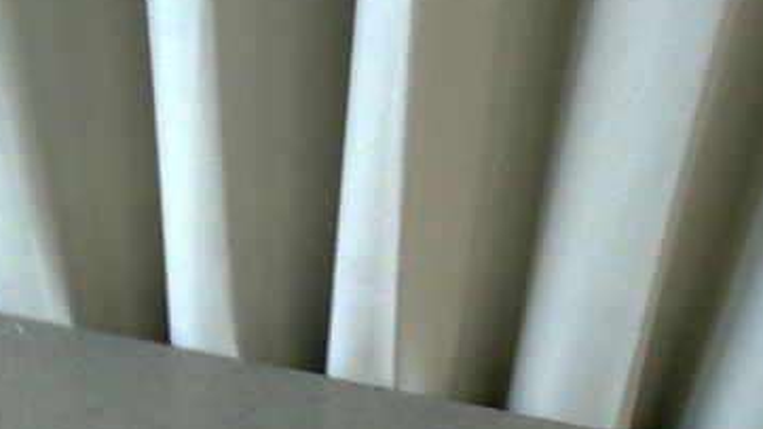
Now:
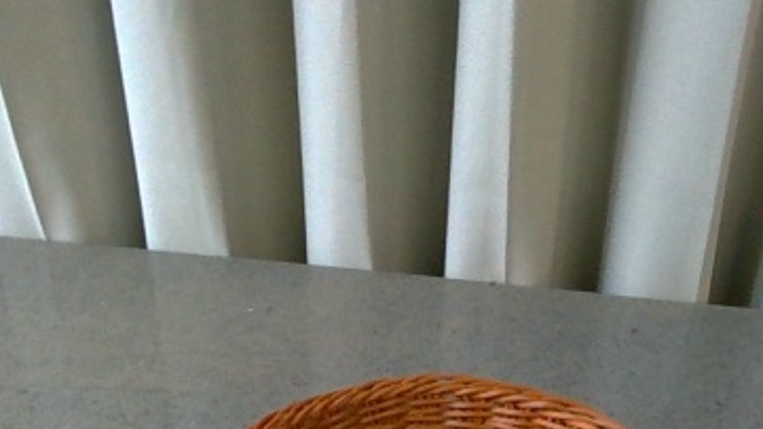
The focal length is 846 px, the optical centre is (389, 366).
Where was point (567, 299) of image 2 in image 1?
[463, 416]
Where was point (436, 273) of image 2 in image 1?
[316, 369]
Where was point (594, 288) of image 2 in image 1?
[500, 402]
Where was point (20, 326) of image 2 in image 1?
out of view
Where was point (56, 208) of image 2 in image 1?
out of view
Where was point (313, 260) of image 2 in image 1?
[175, 341]
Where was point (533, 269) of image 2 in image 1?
[427, 378]
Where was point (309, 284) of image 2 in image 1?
[157, 375]
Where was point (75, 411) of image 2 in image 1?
out of view
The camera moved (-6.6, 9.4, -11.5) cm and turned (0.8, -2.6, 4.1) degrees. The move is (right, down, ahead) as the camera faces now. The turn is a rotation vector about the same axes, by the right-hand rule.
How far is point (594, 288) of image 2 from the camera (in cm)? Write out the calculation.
Same point in image 1: (500, 402)
Lens distortion: small
Corrected for the turn = (500, 402) rotated by (-0.8, 2.6, -4.1) degrees = (542, 405)
Shift in y = 405 - 288 = 117 px
Pixels from centre = 405 - 366 = 39 px
Depth = (focal length * move down - pixels from centre * move ahead) / shift = (846 * 9.4 - 39 * (-11.5)) / 117 = (7952.4 - (-448.5)) / 117 = 8400.9 / 117 = 71.8 cm
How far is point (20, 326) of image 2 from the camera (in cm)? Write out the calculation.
Same point in image 1: out of view, so can't triangulate
Depth by eye: about 65.1 cm
